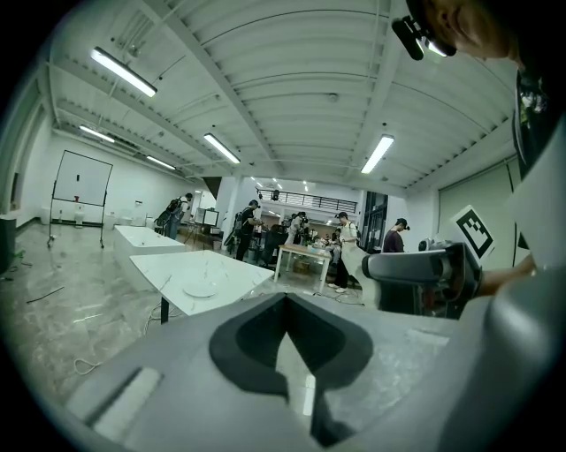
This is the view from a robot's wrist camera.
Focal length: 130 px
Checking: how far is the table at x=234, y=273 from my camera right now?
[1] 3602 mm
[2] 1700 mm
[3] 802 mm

[3] 802 mm

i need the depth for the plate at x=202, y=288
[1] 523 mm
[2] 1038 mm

[1] 523 mm

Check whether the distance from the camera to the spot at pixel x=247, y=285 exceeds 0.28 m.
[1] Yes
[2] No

[1] Yes

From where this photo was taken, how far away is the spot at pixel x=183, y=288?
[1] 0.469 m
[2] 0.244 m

[1] 0.469 m

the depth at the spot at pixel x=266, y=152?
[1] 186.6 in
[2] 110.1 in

[2] 110.1 in

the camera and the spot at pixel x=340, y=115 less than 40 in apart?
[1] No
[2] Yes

[1] No

